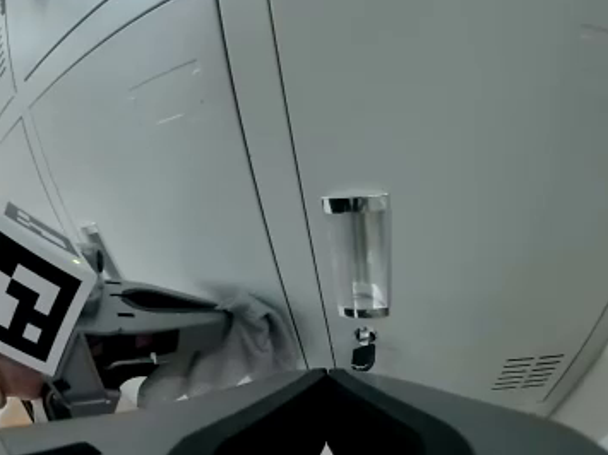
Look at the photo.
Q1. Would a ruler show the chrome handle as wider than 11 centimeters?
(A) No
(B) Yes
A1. A

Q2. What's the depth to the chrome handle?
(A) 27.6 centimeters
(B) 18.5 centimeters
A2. B

